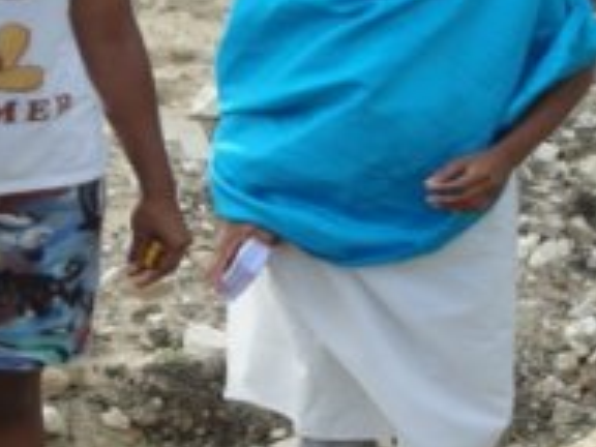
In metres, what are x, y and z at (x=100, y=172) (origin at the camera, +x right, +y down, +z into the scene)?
(-0.31, -0.08, 3.61)

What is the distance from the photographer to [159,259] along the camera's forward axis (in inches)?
149

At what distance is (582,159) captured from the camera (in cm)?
618

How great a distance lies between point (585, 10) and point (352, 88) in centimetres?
45

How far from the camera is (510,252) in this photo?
428 cm

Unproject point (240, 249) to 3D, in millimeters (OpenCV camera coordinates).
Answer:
(-104, 48, 4186)

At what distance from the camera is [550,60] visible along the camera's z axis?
4.11 m

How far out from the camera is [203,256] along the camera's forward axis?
222 inches

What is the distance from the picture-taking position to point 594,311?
221 inches

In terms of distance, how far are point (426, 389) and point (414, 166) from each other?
410 millimetres

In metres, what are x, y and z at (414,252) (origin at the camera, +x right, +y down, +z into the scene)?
(0.21, 0.05, 4.15)

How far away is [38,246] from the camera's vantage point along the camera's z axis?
353cm

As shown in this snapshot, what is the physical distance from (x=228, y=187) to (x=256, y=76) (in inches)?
8.3

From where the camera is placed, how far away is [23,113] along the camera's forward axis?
3476mm

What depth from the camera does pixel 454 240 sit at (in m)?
4.19

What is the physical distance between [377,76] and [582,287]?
1751 millimetres
